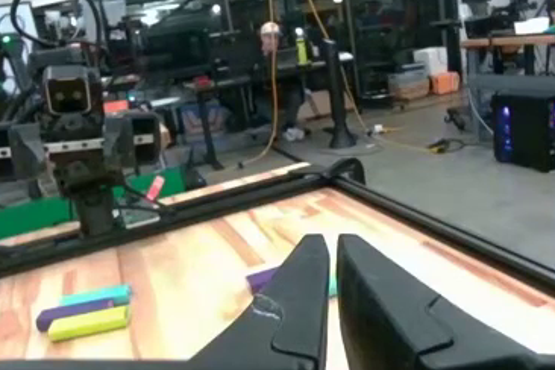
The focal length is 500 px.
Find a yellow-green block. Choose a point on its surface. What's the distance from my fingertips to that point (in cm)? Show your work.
Where the fingertips would meet: pixel (341, 258), depth ~ 10.9 cm
Yellow-green block: pixel (108, 320), depth ~ 49.5 cm
Ahead = object depth - fingertip depth = 49.5 - 10.9 = 38.6 cm
Right of the fingertips ~ -19.6 cm
Down from the fingertips ~ 12.9 cm
Distance = sqrt(ahead**2 + right**2 + down**2) = sqrt(38.6**2 + (-19.6)**2 + 12.9**2) = 45.2 cm
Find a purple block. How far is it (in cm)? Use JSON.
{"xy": [58, 313], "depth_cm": 51.9}
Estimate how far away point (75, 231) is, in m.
0.771
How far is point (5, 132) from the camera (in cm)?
52.1
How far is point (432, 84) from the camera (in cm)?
573.2
